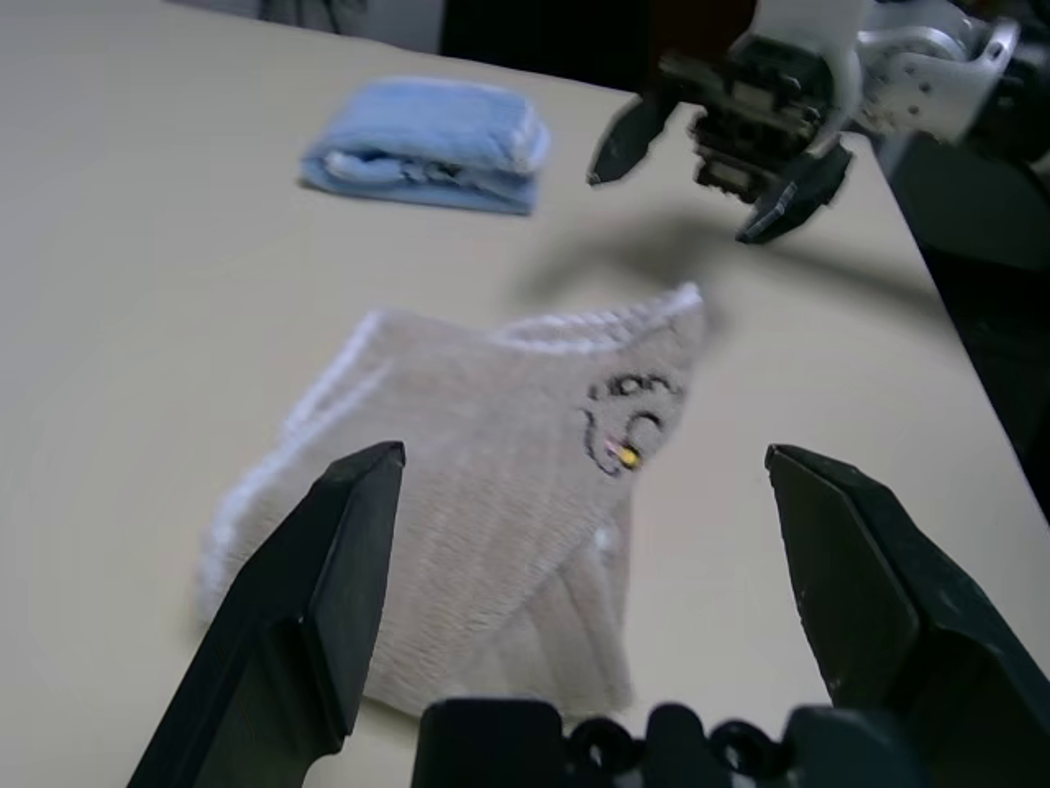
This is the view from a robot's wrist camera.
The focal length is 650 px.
Quick one: is the blue towel located at (424, 140) under 300 millimetres wide? Answer yes or no. -> yes
